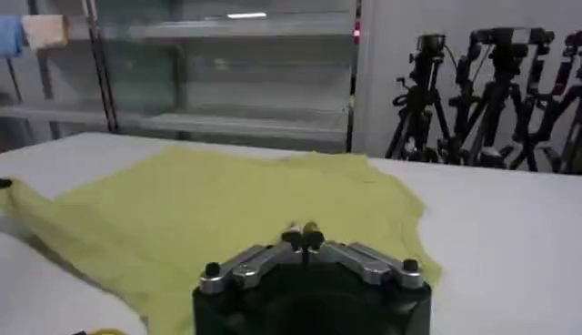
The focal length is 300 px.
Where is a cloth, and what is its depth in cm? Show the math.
Location: (166, 218)
Edges: (70, 263), (412, 193)
Span in the image = √((412 − 70)² + (263 − 193)²) = 349 px
Physical span ≈ 44.2 cm
Depth = focal length × physical span / span in the image = 300 × 44.2 / 349 = 38.0 cm
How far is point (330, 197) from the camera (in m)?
0.45
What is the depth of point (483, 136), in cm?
108.3
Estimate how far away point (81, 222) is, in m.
0.36
